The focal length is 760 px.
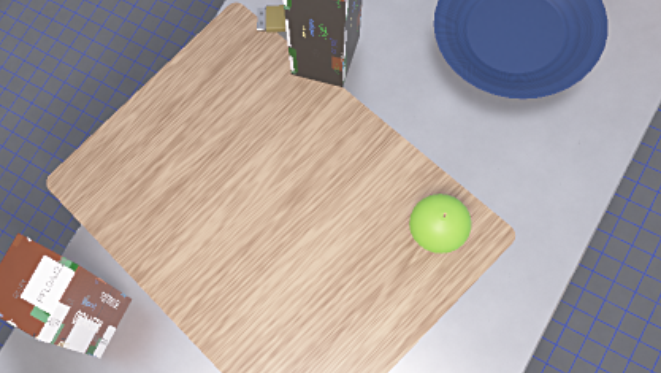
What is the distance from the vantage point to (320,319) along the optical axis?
84.2cm

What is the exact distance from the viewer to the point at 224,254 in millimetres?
863

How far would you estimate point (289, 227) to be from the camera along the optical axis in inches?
34.35

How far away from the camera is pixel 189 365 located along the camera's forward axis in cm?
82.8

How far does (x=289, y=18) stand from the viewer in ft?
2.61

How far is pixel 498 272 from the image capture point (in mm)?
862

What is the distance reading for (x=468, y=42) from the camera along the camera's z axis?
3.077ft
